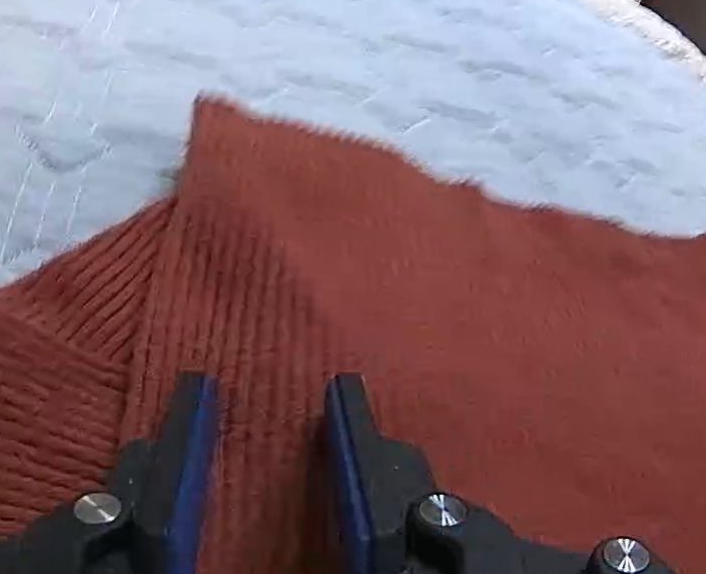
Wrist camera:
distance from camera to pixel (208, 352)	133 mm.
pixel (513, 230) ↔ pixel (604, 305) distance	41 mm.
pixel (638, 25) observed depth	516 mm.
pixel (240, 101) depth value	219 mm.
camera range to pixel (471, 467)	140 mm.
